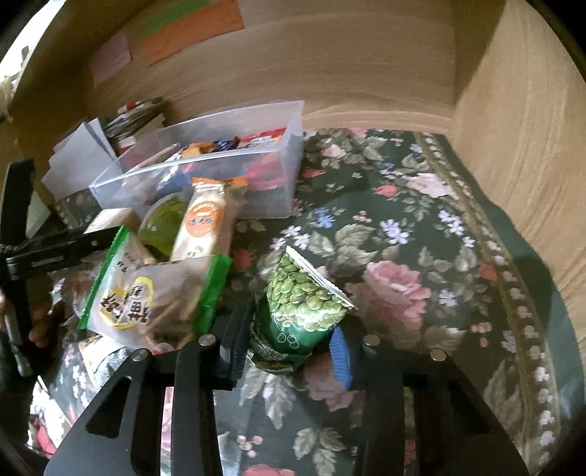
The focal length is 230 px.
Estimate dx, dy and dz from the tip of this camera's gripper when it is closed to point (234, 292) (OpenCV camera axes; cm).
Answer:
(-3.9, -0.1, 2.8)

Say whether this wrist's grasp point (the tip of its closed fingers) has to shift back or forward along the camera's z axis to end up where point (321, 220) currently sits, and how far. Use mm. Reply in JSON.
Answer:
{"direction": "forward", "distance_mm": 66}

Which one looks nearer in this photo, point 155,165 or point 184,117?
point 155,165

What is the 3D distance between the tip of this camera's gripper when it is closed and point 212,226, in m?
0.076

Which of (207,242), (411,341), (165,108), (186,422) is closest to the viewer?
(186,422)

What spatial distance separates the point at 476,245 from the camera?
145 mm

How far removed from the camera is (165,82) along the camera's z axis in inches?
11.44

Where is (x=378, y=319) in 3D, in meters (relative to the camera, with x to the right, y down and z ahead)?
(0.055, 0.046, 0.123)

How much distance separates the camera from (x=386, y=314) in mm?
123

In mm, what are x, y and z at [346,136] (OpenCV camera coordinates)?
(86, -154, 296)

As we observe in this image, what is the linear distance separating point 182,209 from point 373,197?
175mm

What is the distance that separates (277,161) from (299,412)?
0.160 metres

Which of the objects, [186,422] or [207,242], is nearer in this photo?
[186,422]

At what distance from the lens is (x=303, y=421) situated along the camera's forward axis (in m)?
0.084

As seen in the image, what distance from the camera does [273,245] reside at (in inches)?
7.23

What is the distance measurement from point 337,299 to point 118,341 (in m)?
0.114

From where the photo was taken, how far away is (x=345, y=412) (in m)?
0.083

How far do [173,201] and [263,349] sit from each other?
0.146 m

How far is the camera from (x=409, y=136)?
0.279m

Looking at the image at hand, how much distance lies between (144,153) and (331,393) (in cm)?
37.6

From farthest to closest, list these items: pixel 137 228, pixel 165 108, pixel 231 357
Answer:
pixel 165 108, pixel 137 228, pixel 231 357

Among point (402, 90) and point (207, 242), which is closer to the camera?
point (207, 242)

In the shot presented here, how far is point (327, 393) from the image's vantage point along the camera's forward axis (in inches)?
3.67

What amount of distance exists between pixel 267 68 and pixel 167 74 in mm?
189

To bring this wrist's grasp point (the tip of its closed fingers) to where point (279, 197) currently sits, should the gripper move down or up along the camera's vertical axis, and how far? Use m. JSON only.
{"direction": "up", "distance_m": 0.074}

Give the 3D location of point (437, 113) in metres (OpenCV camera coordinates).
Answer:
(0.235, -0.203, 0.255)

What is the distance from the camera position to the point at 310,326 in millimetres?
85
